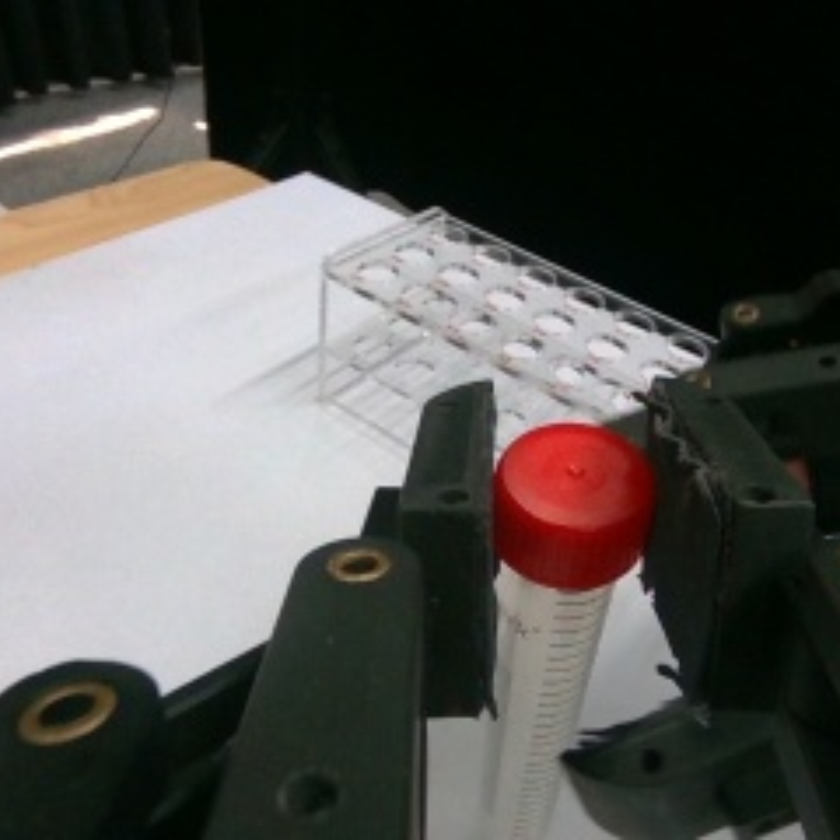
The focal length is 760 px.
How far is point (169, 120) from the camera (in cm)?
207.5
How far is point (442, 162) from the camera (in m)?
1.22
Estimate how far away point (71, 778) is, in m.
0.05
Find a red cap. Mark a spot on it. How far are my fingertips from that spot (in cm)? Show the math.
Where the fingertips would meet: at (566, 471), depth ≈ 11.4 cm
Red cap: at (575, 481), depth ≈ 8.7 cm
Ahead = object depth − fingertip depth = 8.7 − 11.4 = -2.7 cm
Right of the fingertips ≈ -0.1 cm
Down from the fingertips ≈ -0.1 cm
Total distance = √(ahead² + right² + down²) = √((-2.7)² + (-0.1)² + (-0.1)²) = 2.7 cm
